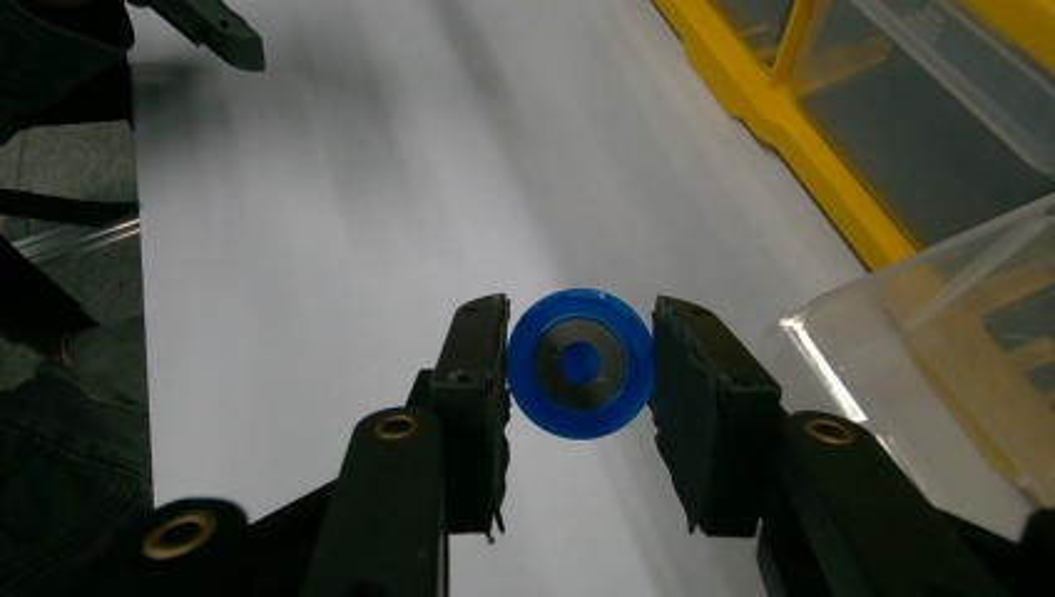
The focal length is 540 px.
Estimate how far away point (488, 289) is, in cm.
25.3
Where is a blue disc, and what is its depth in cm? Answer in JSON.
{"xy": [580, 342], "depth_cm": 8.9}
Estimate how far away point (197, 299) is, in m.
0.272
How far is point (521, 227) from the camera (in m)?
0.267
